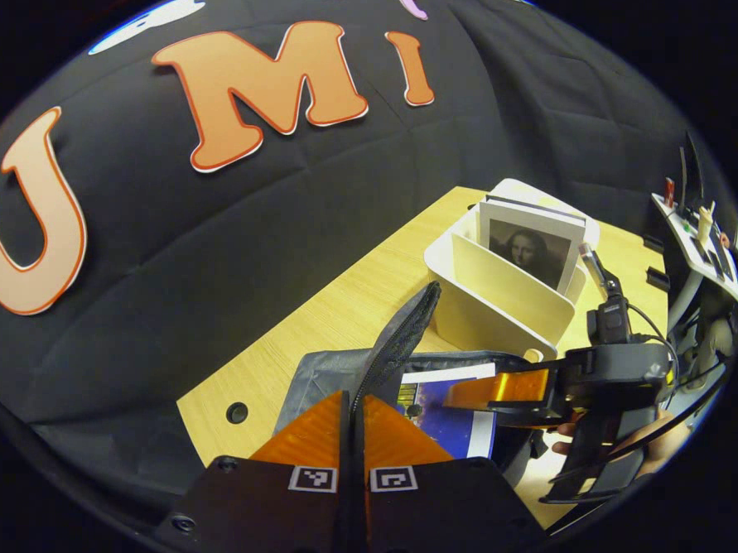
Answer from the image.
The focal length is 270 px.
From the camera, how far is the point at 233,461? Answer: 2.2 in
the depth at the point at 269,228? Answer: 17.6 in
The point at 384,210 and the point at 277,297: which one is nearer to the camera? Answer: the point at 277,297
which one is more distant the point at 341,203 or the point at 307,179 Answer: the point at 341,203
